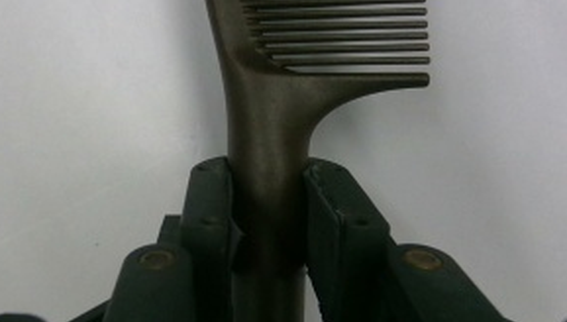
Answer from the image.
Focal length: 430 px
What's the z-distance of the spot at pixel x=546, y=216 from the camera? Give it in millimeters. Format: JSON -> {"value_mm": 132}
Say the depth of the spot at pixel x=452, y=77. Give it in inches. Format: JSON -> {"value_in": 5.0}
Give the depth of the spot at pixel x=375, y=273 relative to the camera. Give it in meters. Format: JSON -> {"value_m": 0.074}
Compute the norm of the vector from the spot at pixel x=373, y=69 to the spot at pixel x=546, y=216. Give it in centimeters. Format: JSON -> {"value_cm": 7.6}
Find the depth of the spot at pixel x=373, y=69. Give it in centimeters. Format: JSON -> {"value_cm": 9.5}
